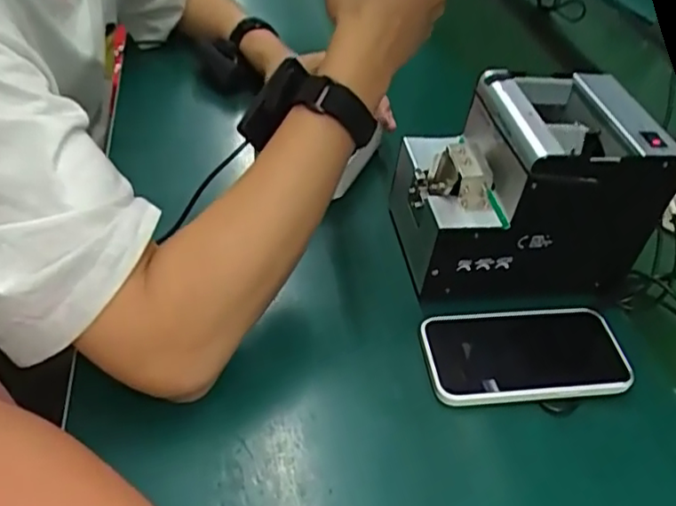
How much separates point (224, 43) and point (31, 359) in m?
0.436

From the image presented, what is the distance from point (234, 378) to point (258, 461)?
7.4 centimetres

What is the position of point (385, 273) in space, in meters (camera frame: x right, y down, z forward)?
(0.044, 0.019, 0.576)

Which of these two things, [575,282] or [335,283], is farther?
[335,283]

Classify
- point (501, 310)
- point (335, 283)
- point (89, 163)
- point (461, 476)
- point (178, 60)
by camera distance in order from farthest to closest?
point (178, 60)
point (335, 283)
point (501, 310)
point (461, 476)
point (89, 163)

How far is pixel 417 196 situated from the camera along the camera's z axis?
20.10 inches

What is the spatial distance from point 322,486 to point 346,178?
12.06 inches

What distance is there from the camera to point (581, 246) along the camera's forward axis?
0.492 metres

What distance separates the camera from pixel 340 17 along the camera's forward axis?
0.417 metres

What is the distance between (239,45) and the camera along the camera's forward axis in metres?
0.687

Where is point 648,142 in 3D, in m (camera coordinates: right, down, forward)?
(0.228, -0.081, 0.456)

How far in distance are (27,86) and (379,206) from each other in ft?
1.127

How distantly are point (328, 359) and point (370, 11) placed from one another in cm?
26.6

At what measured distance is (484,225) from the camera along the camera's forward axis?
46.7 cm

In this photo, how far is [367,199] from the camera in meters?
0.624

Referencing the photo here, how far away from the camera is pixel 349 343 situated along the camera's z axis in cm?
53.0

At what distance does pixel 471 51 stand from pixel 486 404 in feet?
1.479

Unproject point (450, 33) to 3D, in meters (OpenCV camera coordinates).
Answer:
(0.124, -0.242, 0.682)

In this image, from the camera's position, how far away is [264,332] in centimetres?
51.3

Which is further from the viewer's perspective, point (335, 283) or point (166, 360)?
point (335, 283)

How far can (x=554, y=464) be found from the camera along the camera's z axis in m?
0.425

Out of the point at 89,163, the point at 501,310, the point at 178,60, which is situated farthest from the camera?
the point at 178,60

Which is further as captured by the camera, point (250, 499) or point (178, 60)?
point (178, 60)
